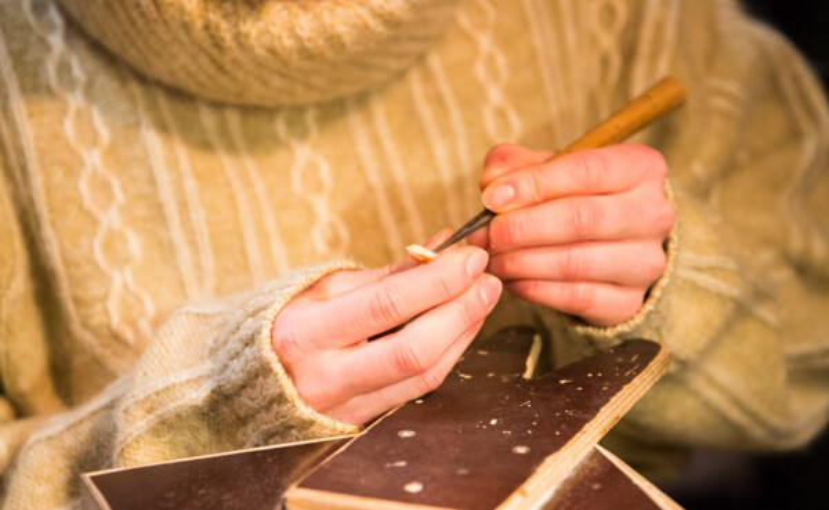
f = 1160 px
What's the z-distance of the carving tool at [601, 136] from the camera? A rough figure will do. 54 centimeters
